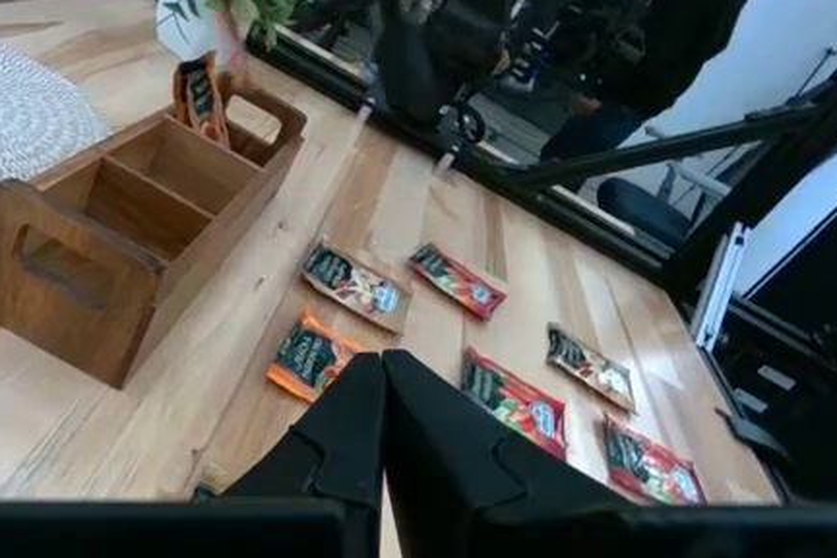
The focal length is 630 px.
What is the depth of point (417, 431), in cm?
7.8
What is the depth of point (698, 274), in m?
0.744
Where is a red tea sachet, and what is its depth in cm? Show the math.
Position in the image: (510, 400)
Endpoints: (464, 370), (563, 432)
Size in pixels = sqrt((563 - 464)^2 + (432 - 370)^2) = 117 px
Actual size ≈ 7.3 cm
Depth = focal length * actual size / size in pixels = 630 * 7.3 / 117 = 39.3 cm
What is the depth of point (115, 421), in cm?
25.4
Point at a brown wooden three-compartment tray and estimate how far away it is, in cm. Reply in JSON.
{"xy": [101, 239], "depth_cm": 23.5}
